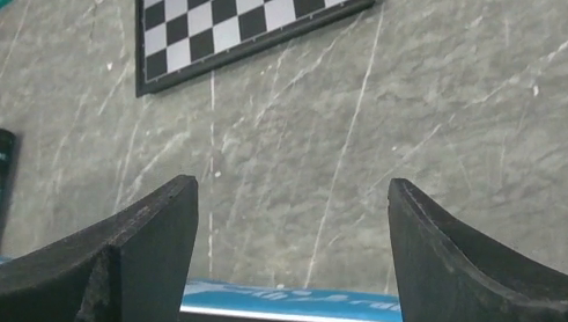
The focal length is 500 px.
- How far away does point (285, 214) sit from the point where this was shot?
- 20 in
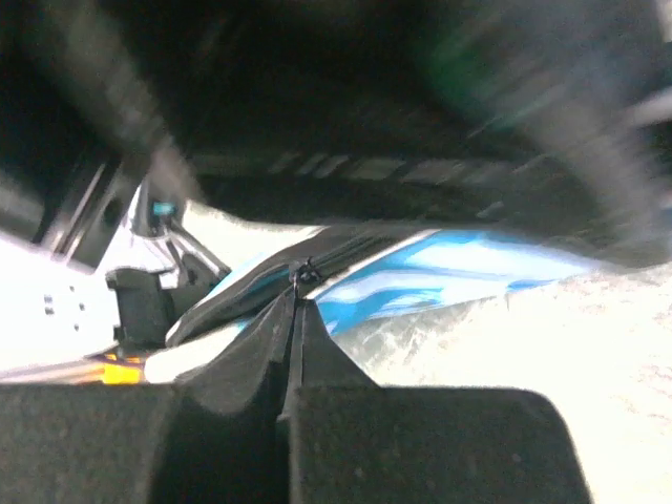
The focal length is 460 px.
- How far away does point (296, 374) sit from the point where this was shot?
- 3 in
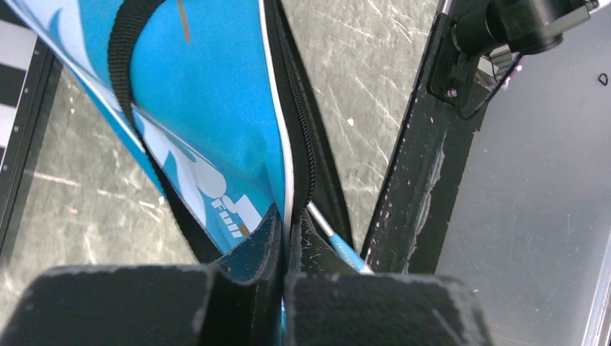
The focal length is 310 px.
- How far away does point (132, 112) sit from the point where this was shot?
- 7 in
